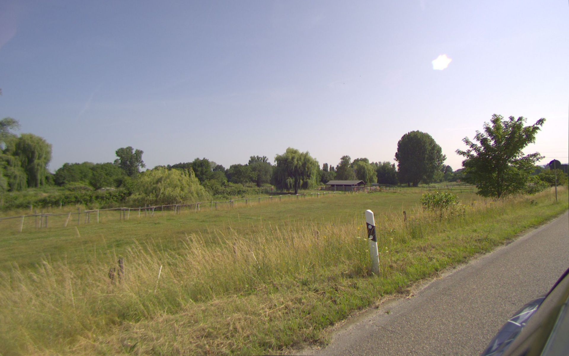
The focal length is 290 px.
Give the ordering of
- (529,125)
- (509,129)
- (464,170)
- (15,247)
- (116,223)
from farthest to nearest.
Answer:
(116,223), (464,170), (509,129), (529,125), (15,247)

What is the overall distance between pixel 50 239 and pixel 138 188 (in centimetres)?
2813

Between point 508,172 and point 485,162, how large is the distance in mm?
2673

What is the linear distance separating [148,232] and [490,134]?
2492 cm

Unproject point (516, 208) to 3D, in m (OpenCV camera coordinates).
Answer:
(12.90, 1.77, 16.11)

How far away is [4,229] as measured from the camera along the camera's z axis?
77.2ft

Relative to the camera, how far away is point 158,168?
153 feet

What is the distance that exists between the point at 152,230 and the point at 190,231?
12.1ft

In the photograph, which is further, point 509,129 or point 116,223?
point 116,223

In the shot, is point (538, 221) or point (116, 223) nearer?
point (538, 221)

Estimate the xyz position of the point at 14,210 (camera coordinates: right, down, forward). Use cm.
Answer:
(-3385, 440, 3735)

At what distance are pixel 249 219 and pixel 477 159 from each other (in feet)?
64.9

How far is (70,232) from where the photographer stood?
22.1m

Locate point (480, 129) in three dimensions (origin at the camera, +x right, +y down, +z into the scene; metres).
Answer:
(16.14, -3.49, 23.79)

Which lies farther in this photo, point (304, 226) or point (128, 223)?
point (128, 223)

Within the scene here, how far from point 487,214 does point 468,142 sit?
43.0 feet

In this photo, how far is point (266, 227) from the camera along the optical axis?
2119 cm

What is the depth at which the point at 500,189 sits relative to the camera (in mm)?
21812

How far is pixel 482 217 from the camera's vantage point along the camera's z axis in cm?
1196

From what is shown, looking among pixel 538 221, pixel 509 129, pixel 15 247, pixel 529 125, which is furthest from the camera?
pixel 509 129

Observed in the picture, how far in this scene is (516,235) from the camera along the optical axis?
7793 mm

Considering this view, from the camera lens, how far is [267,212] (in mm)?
35597

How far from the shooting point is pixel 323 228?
2085 cm
